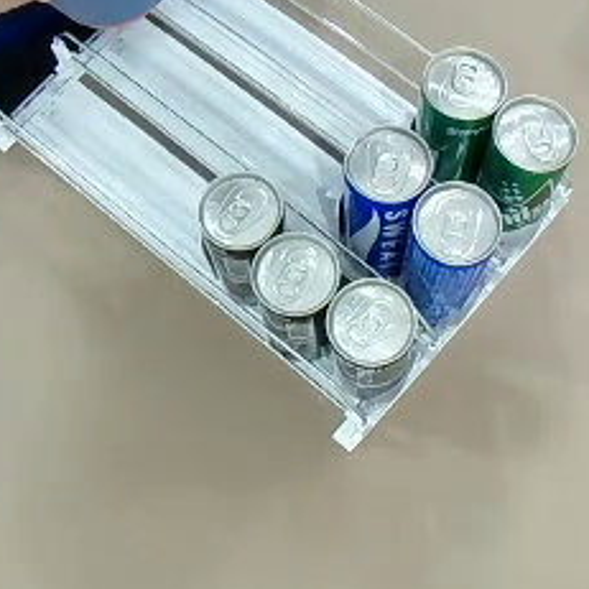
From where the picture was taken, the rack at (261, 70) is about 27.0 in away.
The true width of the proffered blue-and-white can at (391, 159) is 1.6 in.
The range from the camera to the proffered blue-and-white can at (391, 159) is 20.3 in.
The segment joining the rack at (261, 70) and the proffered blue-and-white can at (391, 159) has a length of 8.6 in.
